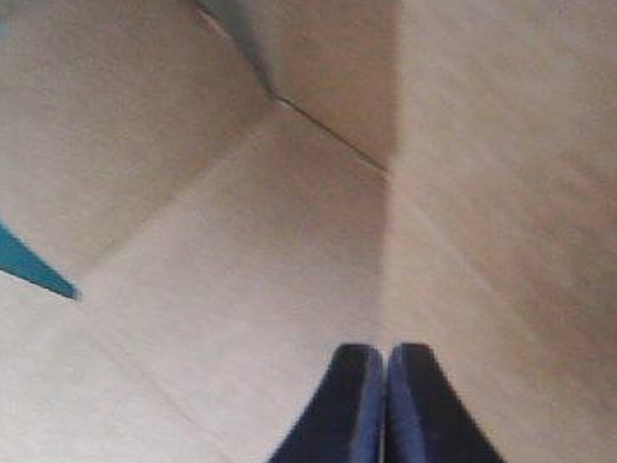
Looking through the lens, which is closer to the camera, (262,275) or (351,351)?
(351,351)

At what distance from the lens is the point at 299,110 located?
1.121 feet

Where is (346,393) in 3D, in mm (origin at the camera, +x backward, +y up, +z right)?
(-102, -19, 5)

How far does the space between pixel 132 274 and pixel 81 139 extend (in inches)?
2.58

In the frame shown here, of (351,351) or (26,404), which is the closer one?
(351,351)

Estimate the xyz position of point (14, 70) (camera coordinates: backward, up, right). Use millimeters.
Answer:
(-361, 67, -122)

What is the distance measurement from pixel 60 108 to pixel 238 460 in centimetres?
16.5

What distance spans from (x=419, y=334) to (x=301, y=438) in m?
0.171

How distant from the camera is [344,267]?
0.295 m

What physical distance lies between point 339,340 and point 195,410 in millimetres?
51

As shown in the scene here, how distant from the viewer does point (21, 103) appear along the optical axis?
353 millimetres

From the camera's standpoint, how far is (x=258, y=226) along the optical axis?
0.312 metres

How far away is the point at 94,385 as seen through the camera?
292mm

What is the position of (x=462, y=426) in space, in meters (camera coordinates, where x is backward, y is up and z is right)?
(-0.095, -0.022, 0.017)

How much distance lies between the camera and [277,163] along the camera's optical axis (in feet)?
1.064

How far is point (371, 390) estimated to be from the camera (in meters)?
0.103

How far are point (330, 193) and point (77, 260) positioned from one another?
95mm

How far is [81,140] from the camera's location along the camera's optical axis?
34.1cm

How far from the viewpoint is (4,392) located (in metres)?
0.298

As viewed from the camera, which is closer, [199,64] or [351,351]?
[351,351]

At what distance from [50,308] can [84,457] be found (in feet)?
0.189
